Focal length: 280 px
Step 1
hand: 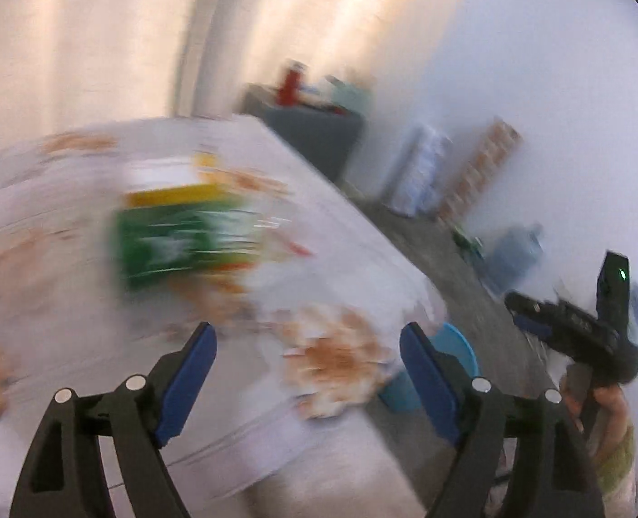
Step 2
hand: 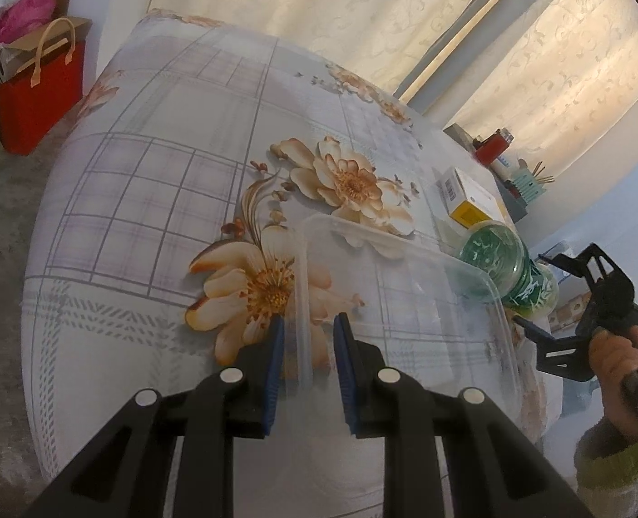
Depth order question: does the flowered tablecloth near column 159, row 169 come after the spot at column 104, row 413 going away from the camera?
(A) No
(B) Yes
B
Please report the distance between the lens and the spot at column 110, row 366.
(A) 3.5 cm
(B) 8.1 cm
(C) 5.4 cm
B
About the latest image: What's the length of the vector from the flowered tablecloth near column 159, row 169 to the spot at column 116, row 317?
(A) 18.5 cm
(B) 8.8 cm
B
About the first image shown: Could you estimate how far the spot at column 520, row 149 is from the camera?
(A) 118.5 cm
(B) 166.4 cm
A
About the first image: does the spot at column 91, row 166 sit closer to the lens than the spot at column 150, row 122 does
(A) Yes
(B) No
A
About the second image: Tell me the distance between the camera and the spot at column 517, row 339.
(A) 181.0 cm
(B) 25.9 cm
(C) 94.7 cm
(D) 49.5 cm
B
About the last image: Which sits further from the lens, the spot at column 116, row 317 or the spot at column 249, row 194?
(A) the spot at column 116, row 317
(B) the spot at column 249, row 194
B
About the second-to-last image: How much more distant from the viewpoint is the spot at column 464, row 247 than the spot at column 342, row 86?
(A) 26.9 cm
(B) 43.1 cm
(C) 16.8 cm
B
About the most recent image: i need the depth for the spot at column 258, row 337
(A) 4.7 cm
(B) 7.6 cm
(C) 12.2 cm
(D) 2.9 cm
C
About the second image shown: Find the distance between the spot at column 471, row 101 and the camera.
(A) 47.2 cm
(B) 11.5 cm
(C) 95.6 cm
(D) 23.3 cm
C
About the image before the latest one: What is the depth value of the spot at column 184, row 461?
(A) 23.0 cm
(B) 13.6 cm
B
